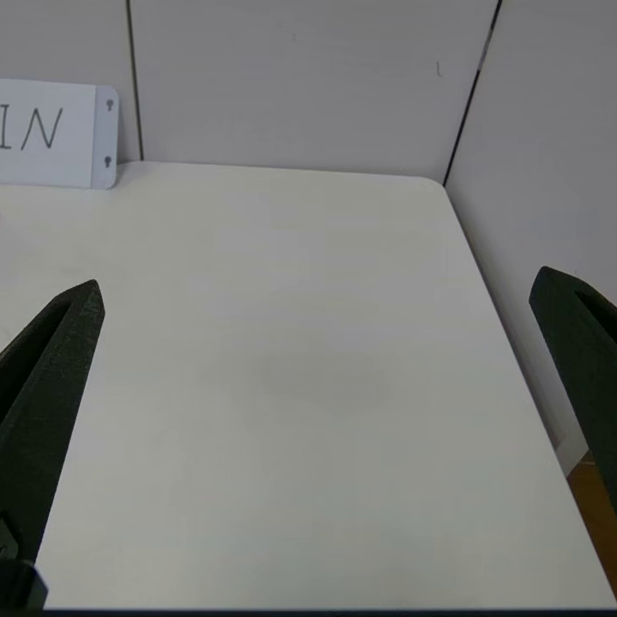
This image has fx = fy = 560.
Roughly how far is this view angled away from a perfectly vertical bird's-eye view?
48°
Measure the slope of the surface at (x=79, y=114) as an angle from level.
51°
